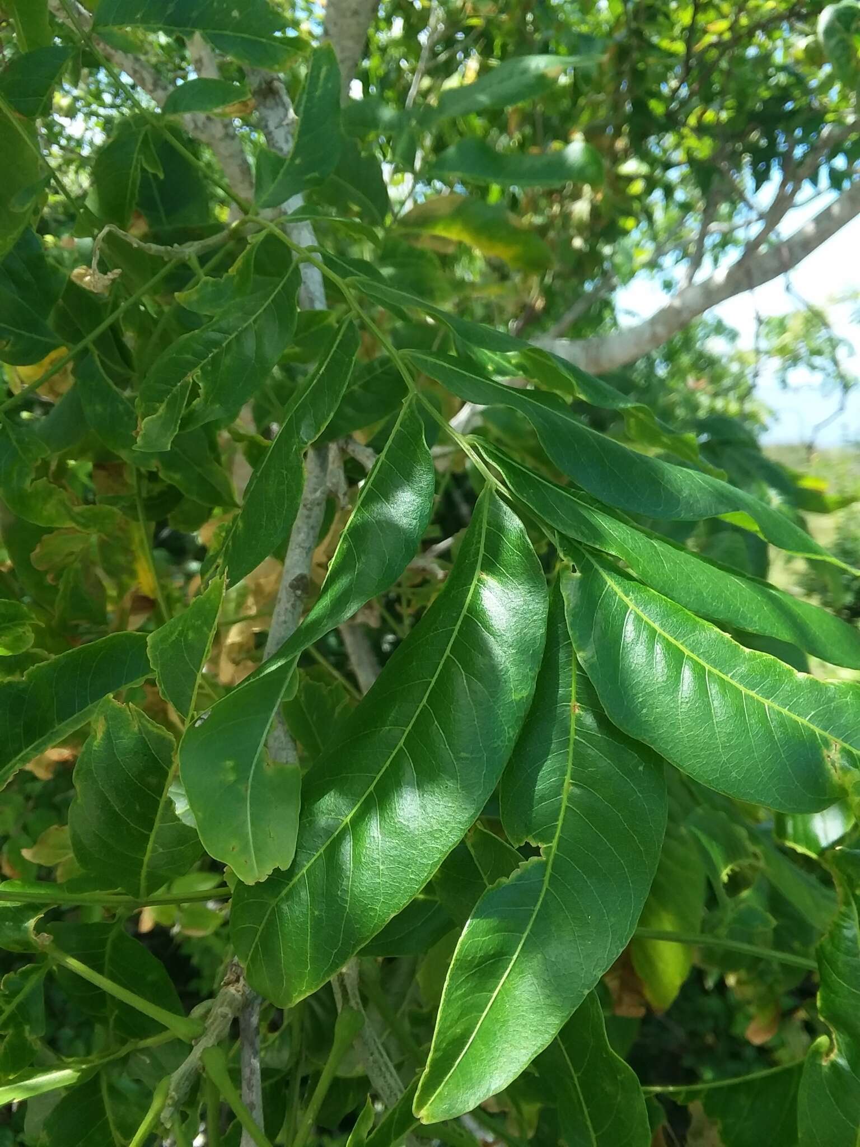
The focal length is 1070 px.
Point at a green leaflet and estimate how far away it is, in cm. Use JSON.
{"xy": [553, 888], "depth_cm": 20.4}
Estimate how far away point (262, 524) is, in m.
0.247
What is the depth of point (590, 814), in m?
0.209
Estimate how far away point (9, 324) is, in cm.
31.3
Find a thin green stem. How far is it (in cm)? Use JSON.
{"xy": [727, 946], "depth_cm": 28.5}
